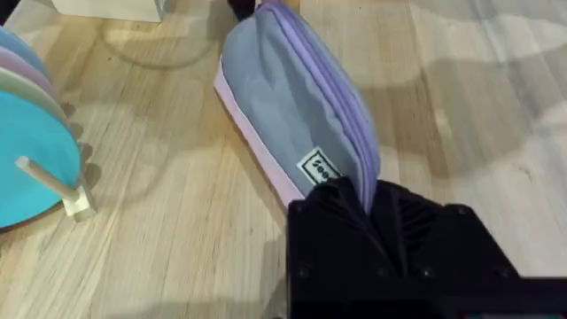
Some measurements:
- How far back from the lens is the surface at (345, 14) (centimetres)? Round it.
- 39 centimetres
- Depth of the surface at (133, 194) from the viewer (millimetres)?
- 259 millimetres
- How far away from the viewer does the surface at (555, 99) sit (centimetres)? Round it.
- 34 centimetres
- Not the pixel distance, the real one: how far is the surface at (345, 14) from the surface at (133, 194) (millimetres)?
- 308 millimetres
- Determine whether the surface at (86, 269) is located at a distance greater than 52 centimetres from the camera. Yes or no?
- no
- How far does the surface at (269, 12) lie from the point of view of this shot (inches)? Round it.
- 8 inches
